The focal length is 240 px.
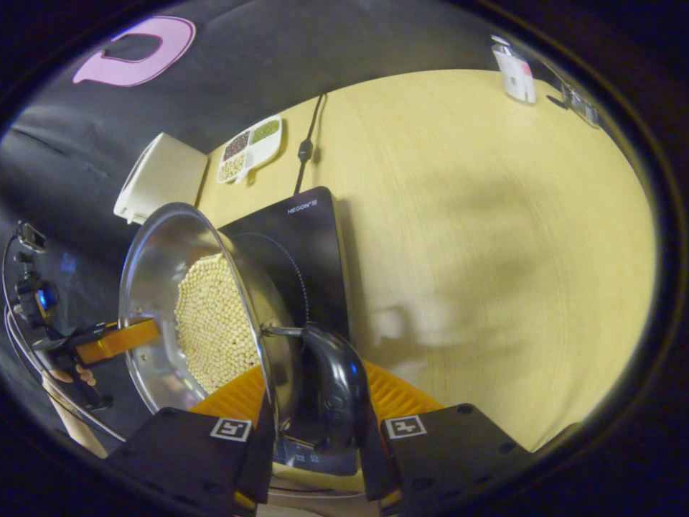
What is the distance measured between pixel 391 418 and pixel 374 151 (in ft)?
0.937

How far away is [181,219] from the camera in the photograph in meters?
0.164

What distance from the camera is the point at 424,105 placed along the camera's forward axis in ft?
0.788

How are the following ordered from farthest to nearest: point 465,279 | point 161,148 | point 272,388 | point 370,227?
point 161,148 > point 370,227 > point 465,279 > point 272,388

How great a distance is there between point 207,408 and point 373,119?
37.5 cm

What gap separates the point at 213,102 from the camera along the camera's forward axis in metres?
0.297

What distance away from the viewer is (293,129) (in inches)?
12.98

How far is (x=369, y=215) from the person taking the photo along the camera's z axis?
0.755 feet

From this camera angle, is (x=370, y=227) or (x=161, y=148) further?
(x=161, y=148)

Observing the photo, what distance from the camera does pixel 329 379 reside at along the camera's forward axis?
0.272 ft

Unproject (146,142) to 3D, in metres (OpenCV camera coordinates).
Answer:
(-0.436, -0.314, 0.308)

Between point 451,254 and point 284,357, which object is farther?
point 451,254

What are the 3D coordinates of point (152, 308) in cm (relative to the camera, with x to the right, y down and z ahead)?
(-24.6, 7.3, 21.4)

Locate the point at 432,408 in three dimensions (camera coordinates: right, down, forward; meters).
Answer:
(0.041, 0.072, 0.073)

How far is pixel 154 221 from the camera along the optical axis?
0.167m

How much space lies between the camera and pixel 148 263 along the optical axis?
0.647 feet

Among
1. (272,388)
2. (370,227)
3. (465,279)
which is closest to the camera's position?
(272,388)

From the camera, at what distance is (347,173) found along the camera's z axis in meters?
0.257

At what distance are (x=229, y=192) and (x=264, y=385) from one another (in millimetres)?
370

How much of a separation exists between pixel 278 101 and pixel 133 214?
38.9 centimetres

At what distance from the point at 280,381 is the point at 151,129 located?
0.581 metres

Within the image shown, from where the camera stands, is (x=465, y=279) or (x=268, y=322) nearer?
(x=268, y=322)

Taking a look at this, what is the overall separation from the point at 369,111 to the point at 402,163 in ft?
0.447
